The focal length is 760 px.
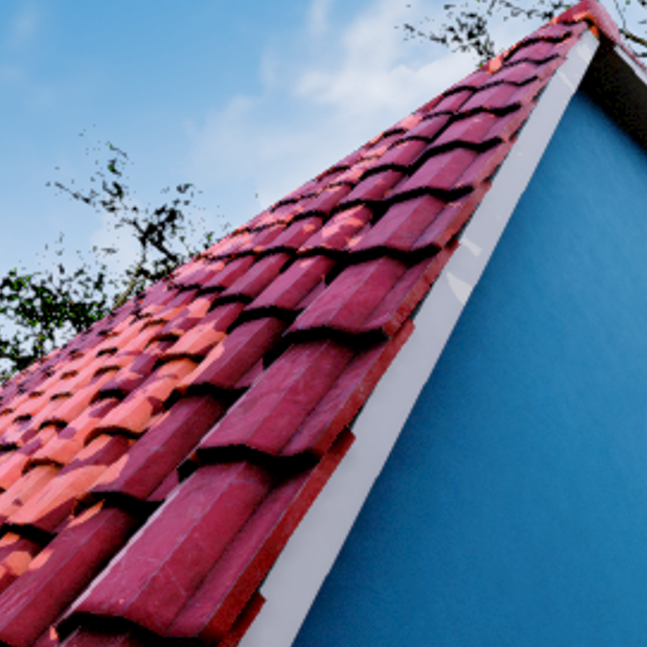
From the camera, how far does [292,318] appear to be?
9.47ft

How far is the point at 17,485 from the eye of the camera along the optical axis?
3164mm

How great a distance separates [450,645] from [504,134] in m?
1.99

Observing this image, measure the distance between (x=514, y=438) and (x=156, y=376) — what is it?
1441 millimetres

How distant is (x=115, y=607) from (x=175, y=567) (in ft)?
0.45

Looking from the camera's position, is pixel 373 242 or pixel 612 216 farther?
pixel 612 216

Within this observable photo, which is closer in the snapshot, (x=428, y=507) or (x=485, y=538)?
(x=428, y=507)

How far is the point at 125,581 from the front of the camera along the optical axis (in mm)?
1551

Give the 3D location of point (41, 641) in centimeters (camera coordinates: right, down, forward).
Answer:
(-67, 74, 179)

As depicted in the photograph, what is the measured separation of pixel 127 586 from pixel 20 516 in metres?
1.22

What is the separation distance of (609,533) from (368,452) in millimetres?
1788

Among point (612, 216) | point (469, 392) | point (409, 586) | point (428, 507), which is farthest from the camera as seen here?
point (612, 216)

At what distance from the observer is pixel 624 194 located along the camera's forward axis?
16.9 ft

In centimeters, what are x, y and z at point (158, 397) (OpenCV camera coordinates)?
(-67, 29, 302)

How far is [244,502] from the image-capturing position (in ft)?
5.62

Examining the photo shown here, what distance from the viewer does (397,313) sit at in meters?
2.21

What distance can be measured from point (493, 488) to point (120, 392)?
1.75m

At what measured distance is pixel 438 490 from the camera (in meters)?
2.57

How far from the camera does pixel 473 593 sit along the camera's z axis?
8.25ft

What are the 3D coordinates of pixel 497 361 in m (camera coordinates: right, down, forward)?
(0.67, 0.14, 3.15)

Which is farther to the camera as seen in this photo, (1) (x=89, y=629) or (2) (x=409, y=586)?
(2) (x=409, y=586)

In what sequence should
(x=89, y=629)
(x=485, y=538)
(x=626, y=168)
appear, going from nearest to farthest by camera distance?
(x=89, y=629), (x=485, y=538), (x=626, y=168)

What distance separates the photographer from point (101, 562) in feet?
6.55
